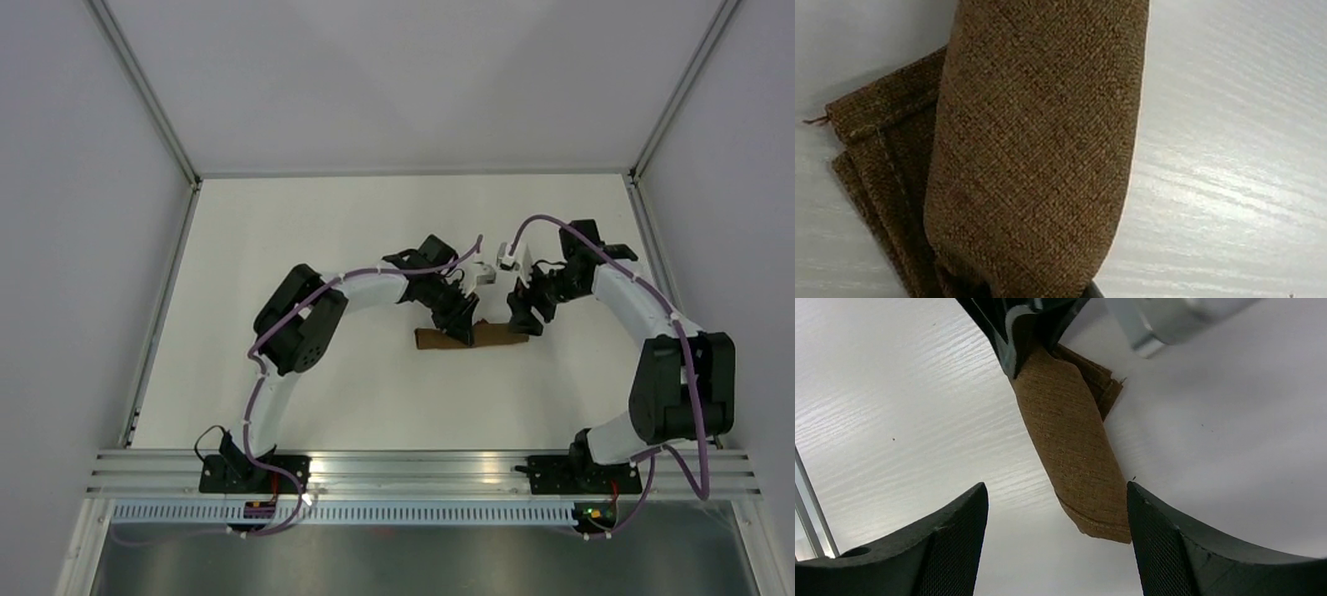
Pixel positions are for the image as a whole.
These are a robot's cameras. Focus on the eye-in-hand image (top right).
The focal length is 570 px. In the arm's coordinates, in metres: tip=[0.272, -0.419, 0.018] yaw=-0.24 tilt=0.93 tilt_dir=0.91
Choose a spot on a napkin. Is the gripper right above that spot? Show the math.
Napkin: at (1046, 90)
Spot straight below the gripper: (1010, 288)
Offset right in the picture ≈ -0.009 m (as if seen from straight overhead; perspective puts the point's pixel right of the landing spot)
Offset up in the picture ≈ 0.048 m
Picture right, in the arm's axes = (cos(yaw), sin(yaw)) = (cos(-0.24), sin(-0.24)) = (0.971, -0.238)
Picture up, in the arm's axes = (-sin(yaw), cos(yaw)) = (0.238, 0.971)
Move = offset right × picture right + offset up × picture up = -0.009 × (0.971, -0.238) + 0.048 × (0.238, 0.971) = (0.003, 0.049) m
New position = tip + move = (0.272, -0.419) + (0.003, 0.049) = (0.275, -0.370) m
Distance to move = √(0.003² + 0.049²) = 0.049 m
Lined up (within 0.02 m)? 0.049 ≥ 0.02, so no
